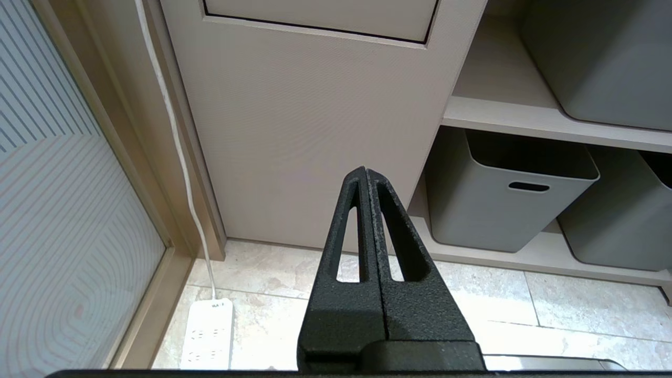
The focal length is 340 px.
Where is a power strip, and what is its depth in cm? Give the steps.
Location: (208, 336)
Edges: (186, 331), (232, 337)
Size in pixels = sqrt((232 - 186)^2 + (337 - 331)^2) = 46 px
True size: about 9.4 cm
Depth = focal length * true size / size in pixels = 340 * 9.4 / 46 = 69.5 cm
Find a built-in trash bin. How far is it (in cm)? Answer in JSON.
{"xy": [505, 179], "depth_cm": 64.4}
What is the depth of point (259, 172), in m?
0.661
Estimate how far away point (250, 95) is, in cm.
52.8
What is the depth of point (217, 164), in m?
0.655
